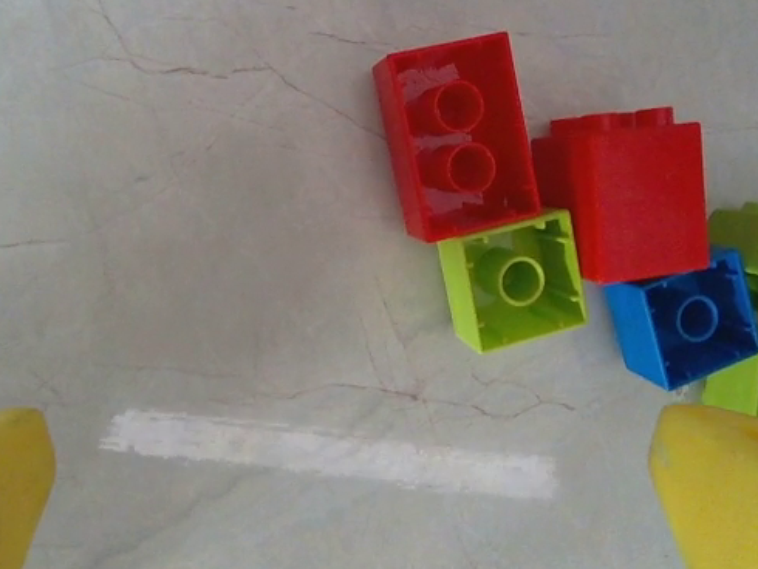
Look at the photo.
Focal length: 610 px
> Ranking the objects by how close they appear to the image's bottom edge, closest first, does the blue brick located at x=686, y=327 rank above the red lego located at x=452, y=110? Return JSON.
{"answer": "yes"}
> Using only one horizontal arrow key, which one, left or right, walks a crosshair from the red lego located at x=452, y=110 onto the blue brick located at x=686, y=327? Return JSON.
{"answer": "right"}
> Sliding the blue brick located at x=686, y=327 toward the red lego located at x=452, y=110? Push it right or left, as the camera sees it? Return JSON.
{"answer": "left"}
